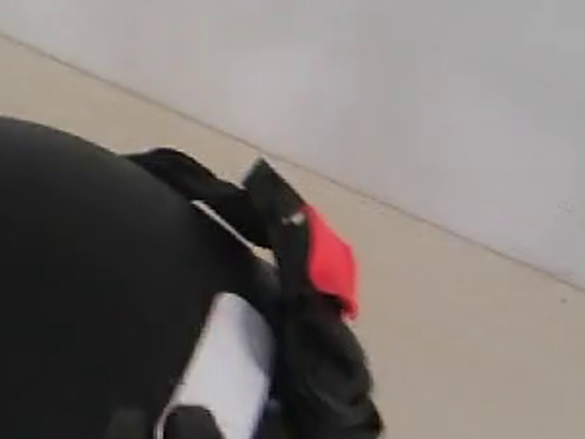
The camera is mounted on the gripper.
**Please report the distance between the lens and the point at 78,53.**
742 mm

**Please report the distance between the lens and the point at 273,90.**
674 mm

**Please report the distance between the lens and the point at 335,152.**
693 mm

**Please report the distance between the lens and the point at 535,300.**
677 mm

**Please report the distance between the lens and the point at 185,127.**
729 mm

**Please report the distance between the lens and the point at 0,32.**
768 mm

